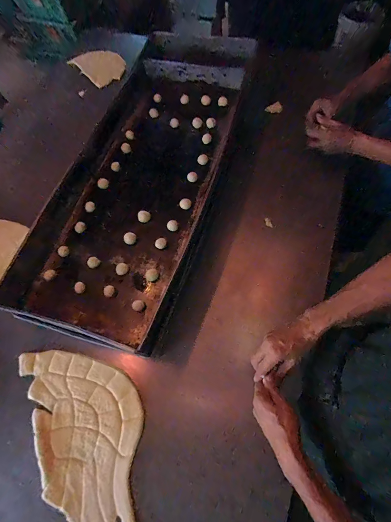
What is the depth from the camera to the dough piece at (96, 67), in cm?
107.0
